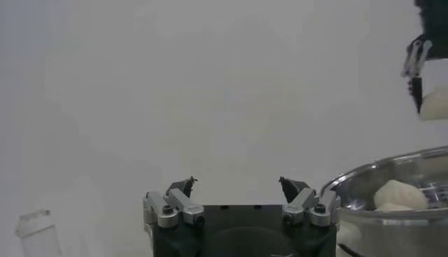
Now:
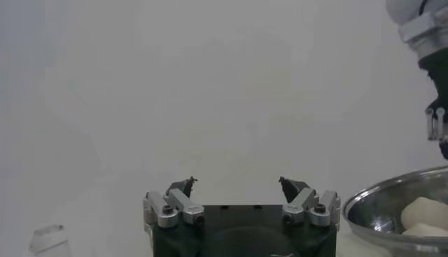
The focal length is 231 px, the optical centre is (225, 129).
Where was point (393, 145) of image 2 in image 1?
[372, 134]
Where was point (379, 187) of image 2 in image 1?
[355, 172]
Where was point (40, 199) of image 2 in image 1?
[25, 185]
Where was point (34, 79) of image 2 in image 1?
[15, 62]
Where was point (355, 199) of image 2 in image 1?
[333, 183]
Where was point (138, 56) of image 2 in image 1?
[125, 42]
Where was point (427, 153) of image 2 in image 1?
[402, 142]
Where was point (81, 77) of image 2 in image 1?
[66, 62]
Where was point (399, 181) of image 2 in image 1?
[373, 166]
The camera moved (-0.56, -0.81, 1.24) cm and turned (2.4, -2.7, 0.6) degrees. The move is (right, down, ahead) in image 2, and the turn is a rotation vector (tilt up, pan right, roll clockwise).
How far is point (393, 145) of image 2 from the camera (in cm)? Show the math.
In image 1: (372, 134)
Lens distortion: small
With the camera's turn undone = (372, 134) rotated by (-2.4, 2.7, -0.6) degrees = (388, 142)
Parallax in x = 388 - 393 = -5 px, too small to triangulate
Depth by eye ≈ 62.2 cm
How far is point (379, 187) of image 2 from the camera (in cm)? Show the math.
In image 1: (355, 172)
Lens distortion: small
With the camera's turn undone = (355, 172) rotated by (-2.4, 2.7, -0.6) degrees = (371, 182)
Parallax in x = 371 - 379 = -8 px, too small to triangulate
Depth by eye ≈ 45.3 cm
